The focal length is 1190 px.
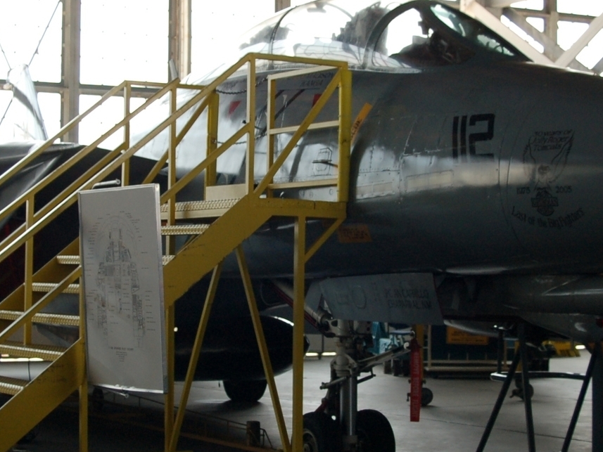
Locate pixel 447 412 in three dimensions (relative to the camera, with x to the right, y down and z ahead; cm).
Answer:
(152, 195, 1249)

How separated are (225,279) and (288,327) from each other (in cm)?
164

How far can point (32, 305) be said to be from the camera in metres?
7.13

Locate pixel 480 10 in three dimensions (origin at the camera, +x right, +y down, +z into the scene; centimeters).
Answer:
(329, -398, 2188)

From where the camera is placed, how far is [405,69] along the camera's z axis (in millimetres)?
6902

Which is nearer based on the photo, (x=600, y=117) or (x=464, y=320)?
(x=600, y=117)

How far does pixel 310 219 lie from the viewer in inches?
272

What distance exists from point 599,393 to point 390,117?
2817mm

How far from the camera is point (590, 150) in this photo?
5636mm

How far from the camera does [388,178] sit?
21.3ft

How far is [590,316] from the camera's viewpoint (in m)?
6.42

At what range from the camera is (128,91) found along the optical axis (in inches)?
312

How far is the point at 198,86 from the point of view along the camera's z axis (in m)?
7.83

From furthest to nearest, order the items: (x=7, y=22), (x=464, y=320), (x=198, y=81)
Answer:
(x=7, y=22) > (x=198, y=81) > (x=464, y=320)

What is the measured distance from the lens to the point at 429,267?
21.8ft

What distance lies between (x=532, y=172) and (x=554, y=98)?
0.43m

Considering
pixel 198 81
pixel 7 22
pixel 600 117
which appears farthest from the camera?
pixel 7 22

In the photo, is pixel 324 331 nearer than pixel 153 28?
Yes

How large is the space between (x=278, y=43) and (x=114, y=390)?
6.69 meters

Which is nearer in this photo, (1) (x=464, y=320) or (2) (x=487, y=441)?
(1) (x=464, y=320)

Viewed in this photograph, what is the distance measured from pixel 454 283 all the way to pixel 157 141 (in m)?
3.13

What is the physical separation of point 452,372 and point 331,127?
11.1 m

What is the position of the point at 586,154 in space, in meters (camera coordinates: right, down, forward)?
(1.35, -0.34, 5.64)
